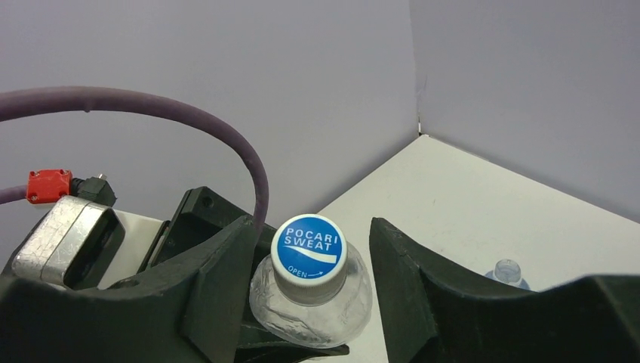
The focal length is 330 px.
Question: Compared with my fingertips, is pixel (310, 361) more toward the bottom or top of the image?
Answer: bottom

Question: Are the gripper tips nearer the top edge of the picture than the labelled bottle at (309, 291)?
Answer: yes

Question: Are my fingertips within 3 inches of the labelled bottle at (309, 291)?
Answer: yes

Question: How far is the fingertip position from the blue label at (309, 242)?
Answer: 0.029 meters

